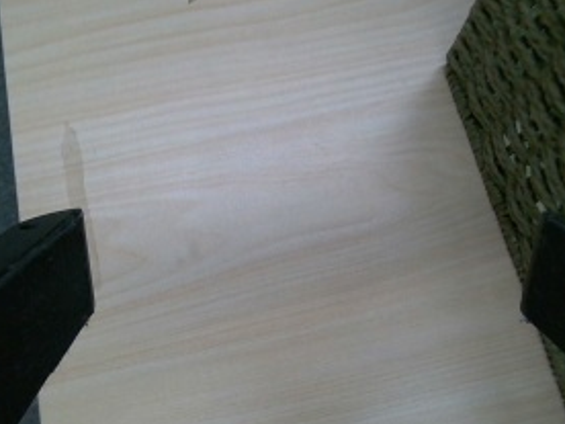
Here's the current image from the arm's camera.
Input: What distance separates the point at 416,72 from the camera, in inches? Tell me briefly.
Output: Close to 9.4 inches.
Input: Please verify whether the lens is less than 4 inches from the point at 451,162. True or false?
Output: false
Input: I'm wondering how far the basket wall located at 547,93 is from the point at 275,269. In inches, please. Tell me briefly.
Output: ~5.2 inches
